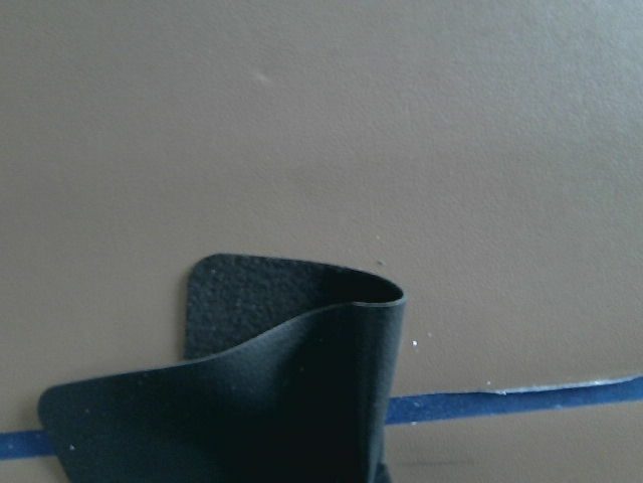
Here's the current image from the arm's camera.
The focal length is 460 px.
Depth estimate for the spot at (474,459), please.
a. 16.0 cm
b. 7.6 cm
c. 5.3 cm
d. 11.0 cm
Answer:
a
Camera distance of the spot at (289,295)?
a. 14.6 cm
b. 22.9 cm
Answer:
a
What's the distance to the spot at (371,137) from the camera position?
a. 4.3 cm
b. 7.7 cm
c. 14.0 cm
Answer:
c
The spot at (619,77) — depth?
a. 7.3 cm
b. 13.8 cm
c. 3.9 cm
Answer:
b
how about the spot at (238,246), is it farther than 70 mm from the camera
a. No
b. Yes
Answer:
b
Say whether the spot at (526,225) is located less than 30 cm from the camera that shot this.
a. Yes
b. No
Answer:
a
